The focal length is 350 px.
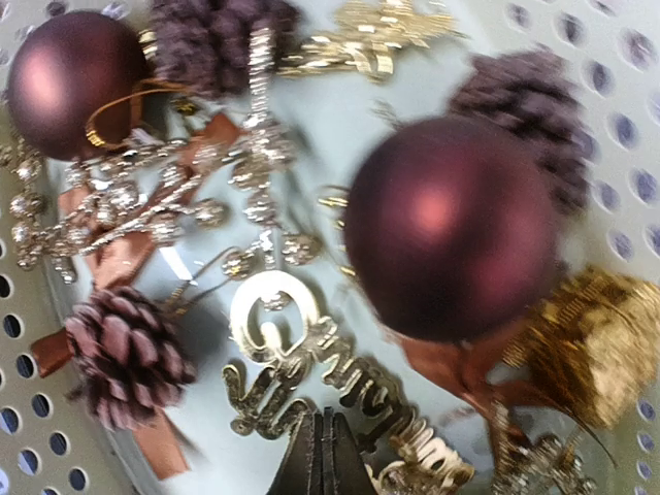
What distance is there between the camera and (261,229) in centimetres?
10.3

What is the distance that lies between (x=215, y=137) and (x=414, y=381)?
0.318 feet

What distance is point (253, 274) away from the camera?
102 mm

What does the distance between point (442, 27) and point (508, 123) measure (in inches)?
1.80

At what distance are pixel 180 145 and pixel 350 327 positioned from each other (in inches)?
3.04

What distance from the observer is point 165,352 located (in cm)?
8.3

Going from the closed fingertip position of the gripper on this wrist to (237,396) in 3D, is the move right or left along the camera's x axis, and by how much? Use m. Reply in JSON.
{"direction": "left", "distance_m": 0.027}

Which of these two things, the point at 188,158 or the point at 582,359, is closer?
the point at 582,359

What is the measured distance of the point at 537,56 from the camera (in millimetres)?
70

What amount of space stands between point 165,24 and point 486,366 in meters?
0.131

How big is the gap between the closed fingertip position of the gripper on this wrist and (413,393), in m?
0.029

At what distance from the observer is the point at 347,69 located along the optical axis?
0.328 ft

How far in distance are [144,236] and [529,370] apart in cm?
12.9

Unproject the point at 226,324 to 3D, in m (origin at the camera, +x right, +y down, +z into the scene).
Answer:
(-0.029, 0.023, 0.103)

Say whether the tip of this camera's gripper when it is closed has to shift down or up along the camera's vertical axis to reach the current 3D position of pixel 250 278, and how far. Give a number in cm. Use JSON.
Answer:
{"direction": "up", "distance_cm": 4.3}

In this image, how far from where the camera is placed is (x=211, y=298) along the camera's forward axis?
4.08 inches

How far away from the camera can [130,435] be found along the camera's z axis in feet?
0.348

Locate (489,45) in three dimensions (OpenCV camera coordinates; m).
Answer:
(0.057, -0.069, 0.097)

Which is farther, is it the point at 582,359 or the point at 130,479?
the point at 130,479

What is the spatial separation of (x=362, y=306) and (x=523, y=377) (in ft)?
0.190

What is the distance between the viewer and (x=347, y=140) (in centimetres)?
10.2

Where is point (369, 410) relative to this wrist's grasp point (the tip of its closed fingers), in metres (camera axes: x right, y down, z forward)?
(0.015, -0.002, 0.006)

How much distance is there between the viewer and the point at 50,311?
0.343ft

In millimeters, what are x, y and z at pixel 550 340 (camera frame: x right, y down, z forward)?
(62, 25, 80)
